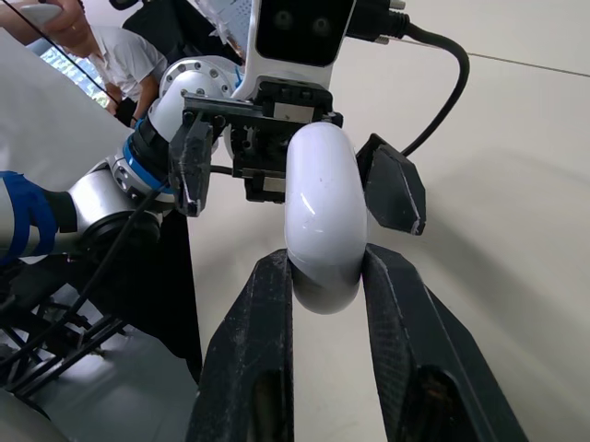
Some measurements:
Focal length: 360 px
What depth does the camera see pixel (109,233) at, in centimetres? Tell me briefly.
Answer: From where the picture was taken, pixel (109,233) is about 30.6 centimetres away.
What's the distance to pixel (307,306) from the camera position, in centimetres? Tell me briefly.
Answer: Seen from the camera, pixel (307,306) lies at a depth of 9.8 centimetres.
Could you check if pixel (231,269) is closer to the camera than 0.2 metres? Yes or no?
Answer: No.
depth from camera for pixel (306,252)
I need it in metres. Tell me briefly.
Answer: From where the picture was taken, pixel (306,252) is about 0.085 metres away.
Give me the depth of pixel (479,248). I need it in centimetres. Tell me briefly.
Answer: Pixel (479,248) is at a depth of 23.8 centimetres.
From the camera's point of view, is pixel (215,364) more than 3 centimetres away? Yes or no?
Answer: Yes.
